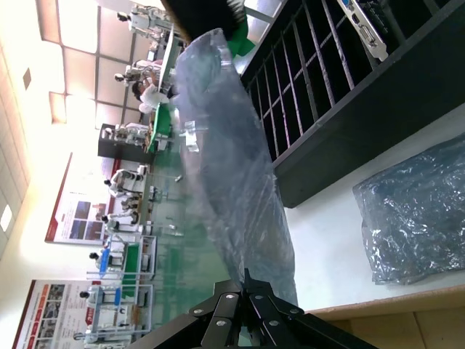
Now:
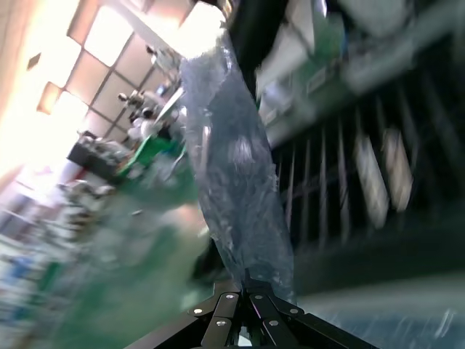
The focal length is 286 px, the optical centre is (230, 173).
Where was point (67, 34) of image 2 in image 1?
[42, 38]
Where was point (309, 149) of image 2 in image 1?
[295, 26]
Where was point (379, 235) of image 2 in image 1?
[383, 68]
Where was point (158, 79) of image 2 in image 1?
[143, 44]
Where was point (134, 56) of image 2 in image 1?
[111, 30]
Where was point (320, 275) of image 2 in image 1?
[342, 139]
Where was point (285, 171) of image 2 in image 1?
[280, 61]
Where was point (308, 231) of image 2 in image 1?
[316, 103]
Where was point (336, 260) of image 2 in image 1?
[350, 116]
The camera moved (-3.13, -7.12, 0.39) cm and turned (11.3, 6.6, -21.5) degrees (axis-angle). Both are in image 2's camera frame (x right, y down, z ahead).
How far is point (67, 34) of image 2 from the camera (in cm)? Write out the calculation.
Same point in image 1: (42, 38)
Lens distortion: small
Without the rotation = (42, 38) rotated by (-11.3, -6.6, 21.5) degrees = (66, 32)
Disparity in y = 32 - 34 = -2 px, too small to triangulate
Depth by eye: about 598.2 cm
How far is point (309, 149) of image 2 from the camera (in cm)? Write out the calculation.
Same point in image 1: (295, 26)
Lens distortion: small
Without the rotation = (295, 26) rotated by (-11.3, -6.6, 21.5) degrees = (293, 117)
Disparity in y = 117 - 149 = -32 px
Pixels from centre = 117 - 173 = -56 px
Depth = (focal length * move down - pixels from centre * move ahead) / disparity = (286 * (-7.12) - (-56) * 0.39) / (-32) = (-2036.32 - (-21.84)) / (-32) = -2014.48 / (-32) = 63.0 cm
